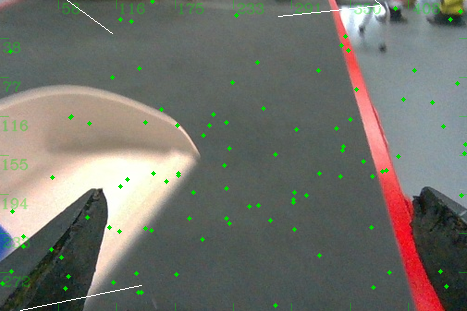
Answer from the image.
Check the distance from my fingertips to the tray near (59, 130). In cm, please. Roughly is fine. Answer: 29
